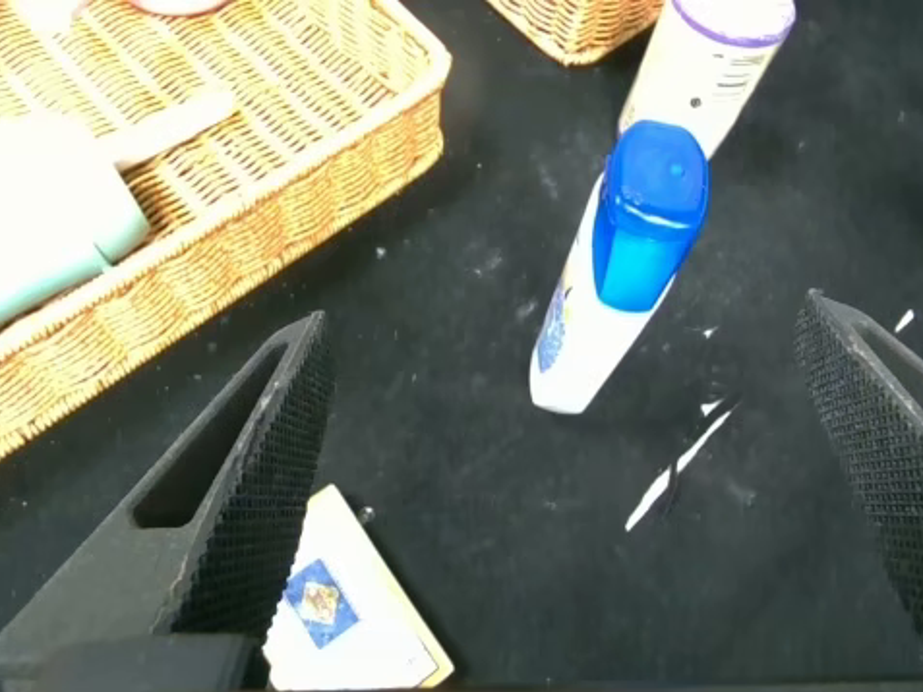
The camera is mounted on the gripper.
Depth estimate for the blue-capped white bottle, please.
roughly 7.4 inches
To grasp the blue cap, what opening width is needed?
roughly 1.2 inches
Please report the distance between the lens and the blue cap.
roughly 7.6 inches
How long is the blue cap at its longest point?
roughly 2.4 inches
